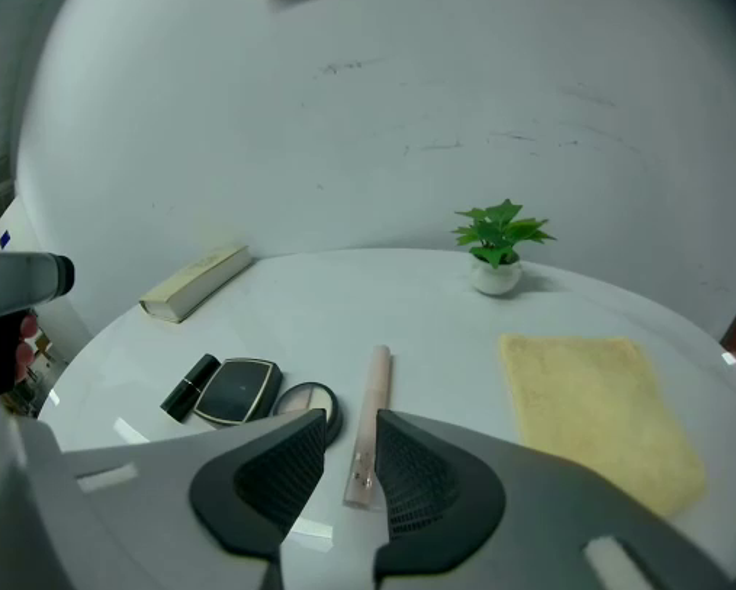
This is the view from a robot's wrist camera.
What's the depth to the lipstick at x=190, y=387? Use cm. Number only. 16.2
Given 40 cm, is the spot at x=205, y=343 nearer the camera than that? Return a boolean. True
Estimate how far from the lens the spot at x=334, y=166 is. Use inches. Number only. 13.9
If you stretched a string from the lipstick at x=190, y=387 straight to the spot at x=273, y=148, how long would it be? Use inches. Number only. 15.8
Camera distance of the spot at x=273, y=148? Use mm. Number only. 343
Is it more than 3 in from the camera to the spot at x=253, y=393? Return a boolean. True
